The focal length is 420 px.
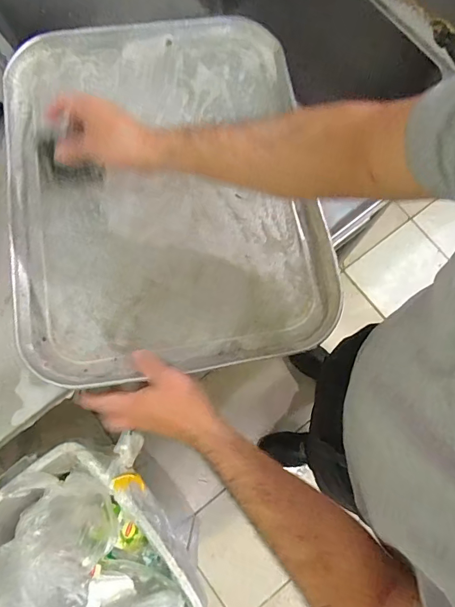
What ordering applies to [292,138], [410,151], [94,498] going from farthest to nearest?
[94,498] → [292,138] → [410,151]

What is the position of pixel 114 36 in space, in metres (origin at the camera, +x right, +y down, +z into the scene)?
(-0.150, -0.353, 0.564)

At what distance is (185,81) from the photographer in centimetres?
56.6

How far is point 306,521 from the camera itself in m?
0.353

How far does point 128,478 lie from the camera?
2.472 feet

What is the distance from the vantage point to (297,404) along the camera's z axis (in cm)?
132.6

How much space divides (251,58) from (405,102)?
31.9 centimetres

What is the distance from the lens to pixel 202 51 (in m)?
0.573

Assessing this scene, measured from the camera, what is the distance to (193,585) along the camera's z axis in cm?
71.1

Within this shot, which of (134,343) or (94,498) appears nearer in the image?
(134,343)

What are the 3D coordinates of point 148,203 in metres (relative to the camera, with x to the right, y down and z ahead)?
(-0.098, -0.124, 0.527)

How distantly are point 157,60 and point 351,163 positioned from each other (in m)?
0.352

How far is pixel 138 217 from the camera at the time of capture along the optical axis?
0.517 metres

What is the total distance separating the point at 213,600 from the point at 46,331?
107.1cm

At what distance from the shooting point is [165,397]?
412mm

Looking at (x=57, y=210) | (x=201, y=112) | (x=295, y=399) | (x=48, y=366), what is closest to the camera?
(x=48, y=366)

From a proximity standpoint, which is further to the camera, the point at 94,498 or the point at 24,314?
the point at 94,498

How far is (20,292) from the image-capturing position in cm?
47.8

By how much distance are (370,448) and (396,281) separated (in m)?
1.196

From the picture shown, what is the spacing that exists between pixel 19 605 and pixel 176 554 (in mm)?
245

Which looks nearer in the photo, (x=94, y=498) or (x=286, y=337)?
(x=286, y=337)

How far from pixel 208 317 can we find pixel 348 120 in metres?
0.246

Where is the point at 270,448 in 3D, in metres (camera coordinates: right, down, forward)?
(0.127, 0.432, 1.256)
